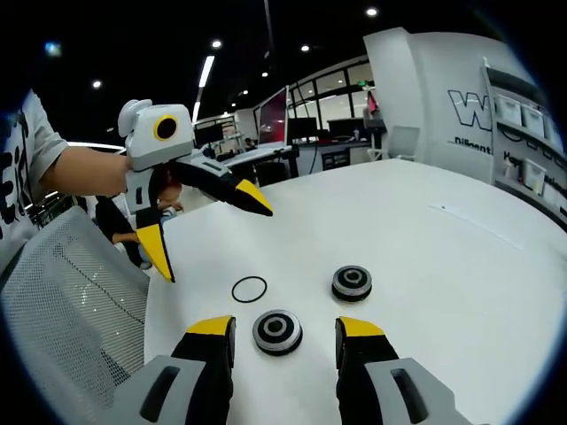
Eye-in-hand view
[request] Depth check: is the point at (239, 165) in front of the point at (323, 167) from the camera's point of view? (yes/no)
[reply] yes
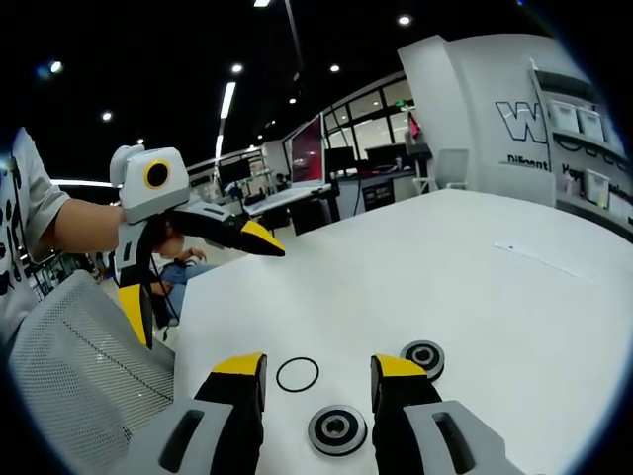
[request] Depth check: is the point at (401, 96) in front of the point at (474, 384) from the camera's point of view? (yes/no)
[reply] no
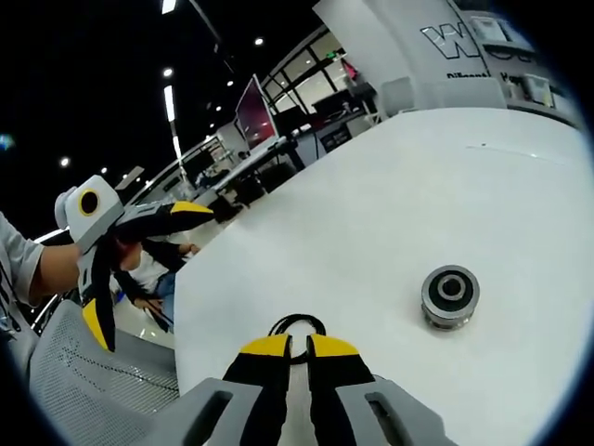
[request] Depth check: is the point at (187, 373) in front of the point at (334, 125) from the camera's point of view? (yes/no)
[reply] yes
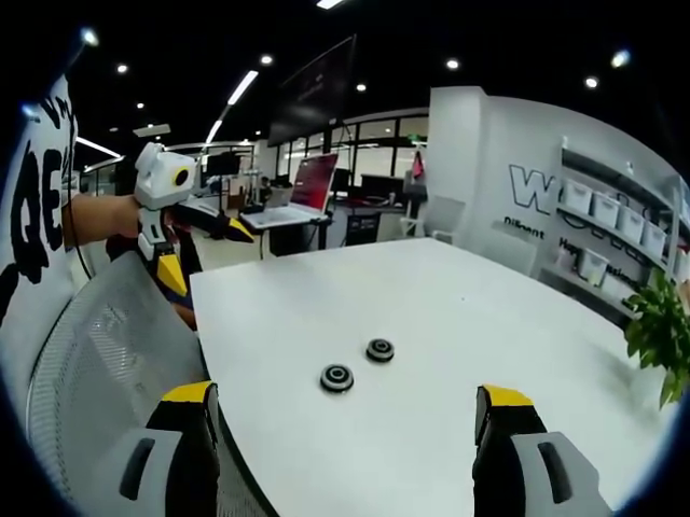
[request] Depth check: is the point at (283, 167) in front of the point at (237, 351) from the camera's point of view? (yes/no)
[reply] no
